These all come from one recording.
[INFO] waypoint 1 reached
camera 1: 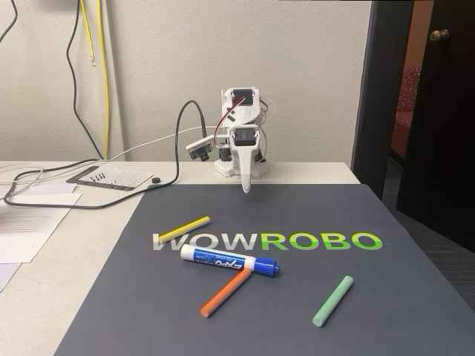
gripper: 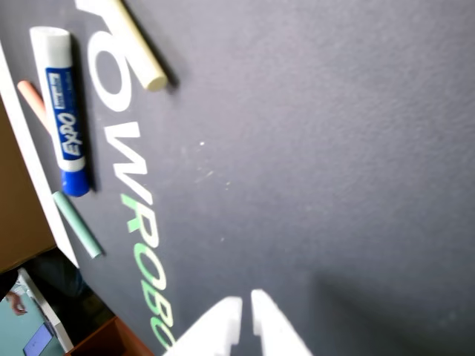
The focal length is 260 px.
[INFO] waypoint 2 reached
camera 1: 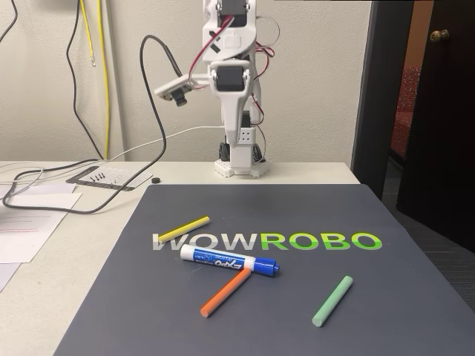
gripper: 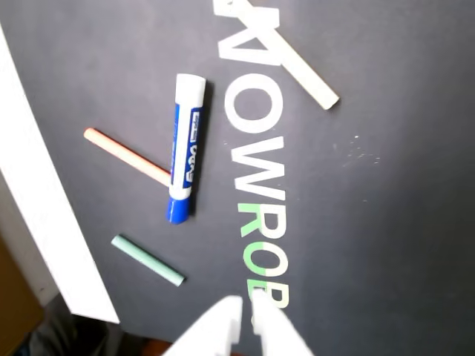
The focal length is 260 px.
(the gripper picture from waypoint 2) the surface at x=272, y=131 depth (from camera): 17.7 cm
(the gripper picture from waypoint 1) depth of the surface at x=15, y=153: 40.3 cm
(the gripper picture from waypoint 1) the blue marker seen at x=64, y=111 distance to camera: 15.9 cm
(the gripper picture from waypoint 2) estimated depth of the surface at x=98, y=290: 31.0 cm
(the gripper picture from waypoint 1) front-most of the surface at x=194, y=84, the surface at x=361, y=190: The surface at x=361, y=190
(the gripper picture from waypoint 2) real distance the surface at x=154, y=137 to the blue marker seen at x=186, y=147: 3.8 cm
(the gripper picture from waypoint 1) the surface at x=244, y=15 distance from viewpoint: 7.6 cm
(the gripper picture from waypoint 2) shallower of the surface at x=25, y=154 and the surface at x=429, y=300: The surface at x=429, y=300
